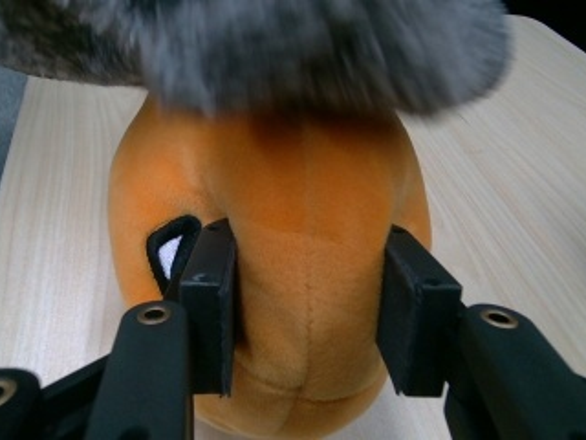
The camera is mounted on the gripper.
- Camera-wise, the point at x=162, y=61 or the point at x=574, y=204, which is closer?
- Going with the point at x=162, y=61.
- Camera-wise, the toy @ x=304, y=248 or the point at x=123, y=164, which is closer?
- Going with the toy @ x=304, y=248.
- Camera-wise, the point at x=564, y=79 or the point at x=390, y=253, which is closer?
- Going with the point at x=390, y=253.
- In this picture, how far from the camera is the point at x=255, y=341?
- 84mm or so.
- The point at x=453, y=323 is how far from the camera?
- Estimated at 75mm.
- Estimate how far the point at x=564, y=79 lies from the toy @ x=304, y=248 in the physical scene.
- Around 491mm, point to point.
